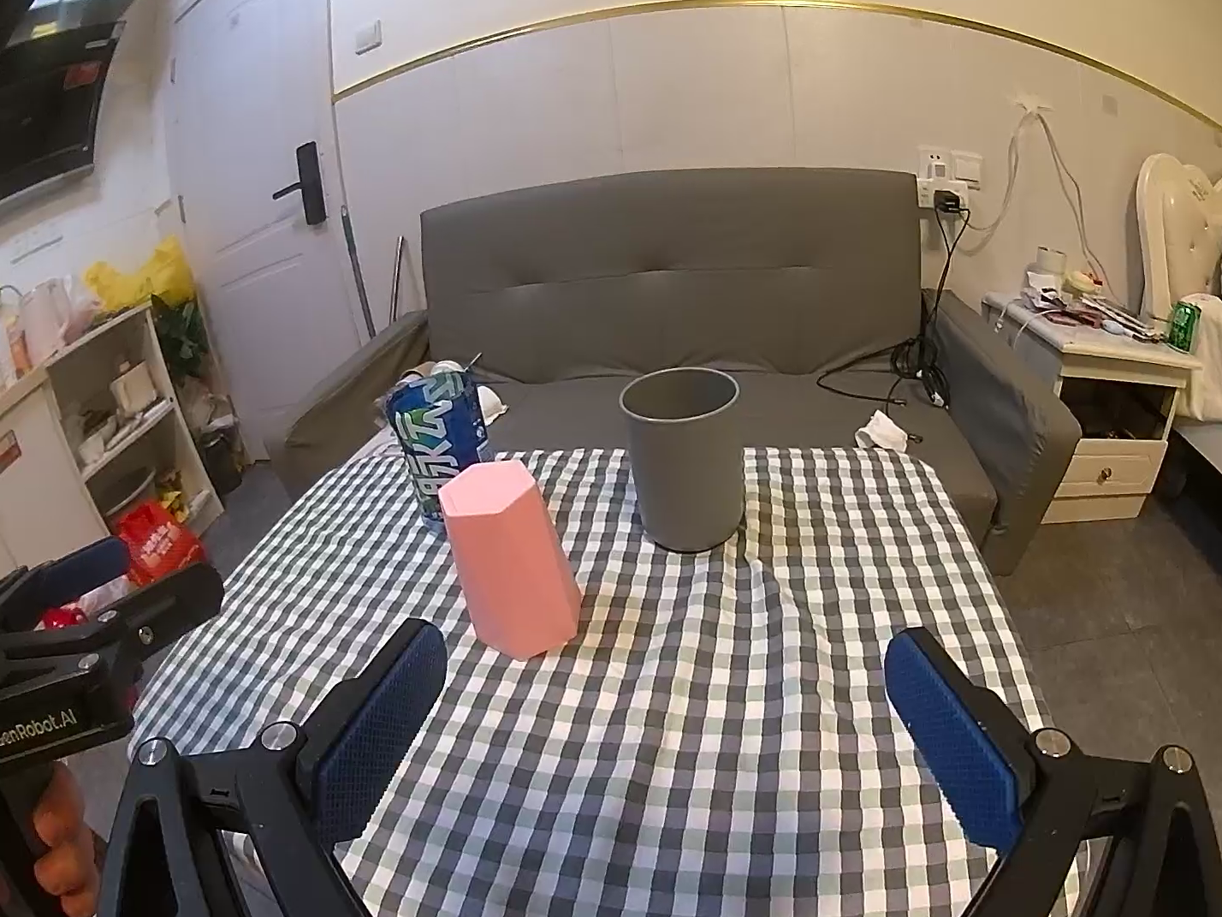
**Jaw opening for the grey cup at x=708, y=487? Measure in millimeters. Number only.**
65

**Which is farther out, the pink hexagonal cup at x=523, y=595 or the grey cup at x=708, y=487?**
grey cup

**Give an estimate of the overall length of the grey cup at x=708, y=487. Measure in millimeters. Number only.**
118

